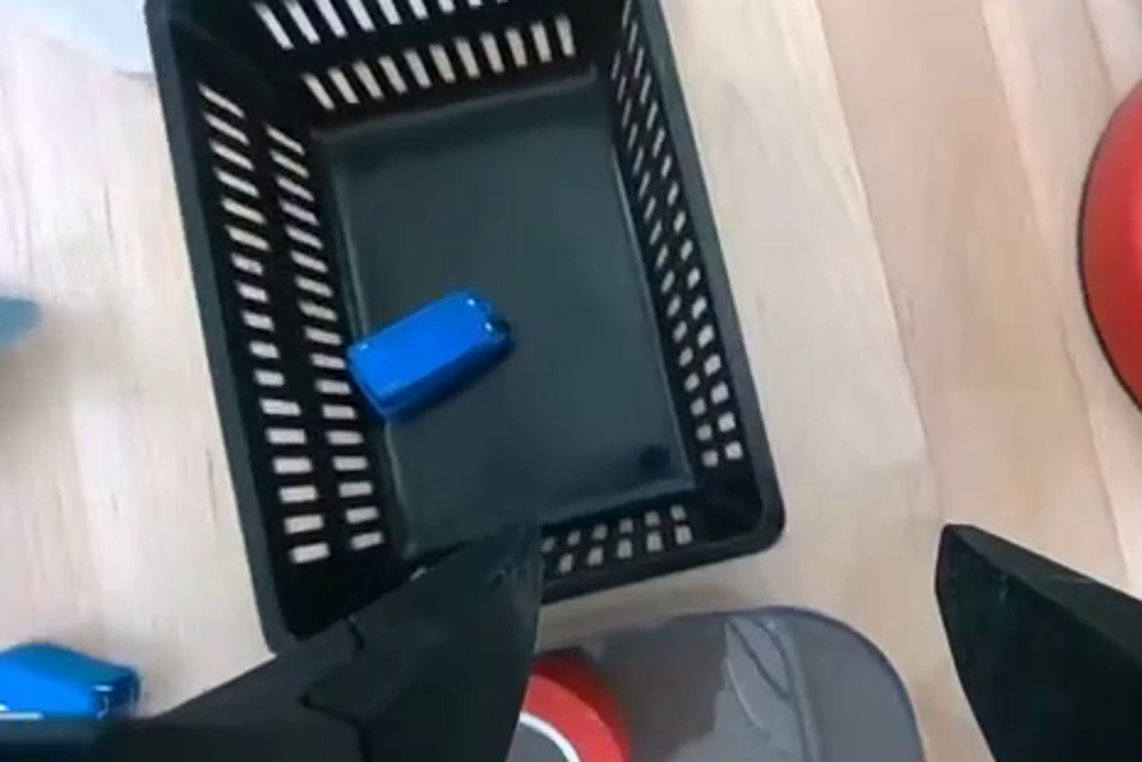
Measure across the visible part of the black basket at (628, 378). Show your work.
True size ≈ 11.2 cm
Edge pixels: (201, 322), (714, 225)
Size in the image = √((714 − 201)² + (322 − 225)²) = 522 px
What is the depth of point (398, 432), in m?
0.221
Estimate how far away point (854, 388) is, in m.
0.227
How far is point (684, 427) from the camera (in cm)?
22.0
